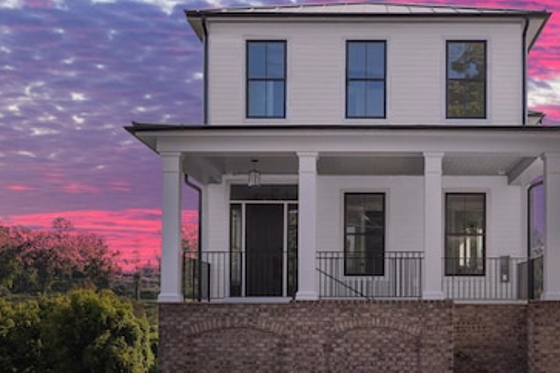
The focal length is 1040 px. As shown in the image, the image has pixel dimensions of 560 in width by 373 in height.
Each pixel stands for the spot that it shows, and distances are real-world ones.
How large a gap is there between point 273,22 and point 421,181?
5441 millimetres

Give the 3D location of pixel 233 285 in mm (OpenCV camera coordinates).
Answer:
(-1165, 2520, 26656)

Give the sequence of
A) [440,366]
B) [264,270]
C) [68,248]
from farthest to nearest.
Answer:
[68,248] > [264,270] > [440,366]

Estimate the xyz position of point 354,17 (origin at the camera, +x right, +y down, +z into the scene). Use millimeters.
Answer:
(1795, -4102, 25076)

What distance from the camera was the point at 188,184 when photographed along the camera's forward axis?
2605 centimetres

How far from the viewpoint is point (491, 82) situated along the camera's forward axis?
2480 centimetres

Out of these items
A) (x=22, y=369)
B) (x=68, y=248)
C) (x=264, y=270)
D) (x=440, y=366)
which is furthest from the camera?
(x=68, y=248)

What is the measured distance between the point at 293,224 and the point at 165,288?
467 centimetres

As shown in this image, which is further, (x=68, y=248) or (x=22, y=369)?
(x=68, y=248)

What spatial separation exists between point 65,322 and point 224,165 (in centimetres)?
999

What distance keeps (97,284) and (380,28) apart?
43.4m

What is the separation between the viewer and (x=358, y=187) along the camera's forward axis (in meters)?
26.3

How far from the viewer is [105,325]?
32606 mm

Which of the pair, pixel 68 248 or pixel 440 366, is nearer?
pixel 440 366

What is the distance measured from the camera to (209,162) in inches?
970

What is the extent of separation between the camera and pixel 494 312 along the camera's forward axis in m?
24.4

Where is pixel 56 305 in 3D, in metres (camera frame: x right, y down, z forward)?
(-6.94, 3.71, 33.09)

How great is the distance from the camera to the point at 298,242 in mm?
23888

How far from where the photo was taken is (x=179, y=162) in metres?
22.9

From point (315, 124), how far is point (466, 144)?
4.12m

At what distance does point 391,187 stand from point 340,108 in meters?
2.61

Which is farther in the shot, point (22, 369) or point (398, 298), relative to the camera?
point (22, 369)

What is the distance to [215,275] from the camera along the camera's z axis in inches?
1035
